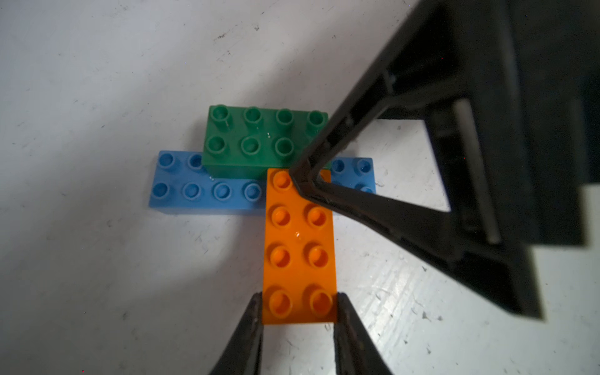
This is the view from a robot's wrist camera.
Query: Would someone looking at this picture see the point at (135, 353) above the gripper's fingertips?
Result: no
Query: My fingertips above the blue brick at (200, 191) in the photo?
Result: no
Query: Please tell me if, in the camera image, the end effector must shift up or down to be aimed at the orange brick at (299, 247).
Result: up
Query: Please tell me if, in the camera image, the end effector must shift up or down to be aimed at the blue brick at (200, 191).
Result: up
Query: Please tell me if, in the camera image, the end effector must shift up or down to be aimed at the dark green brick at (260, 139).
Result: up
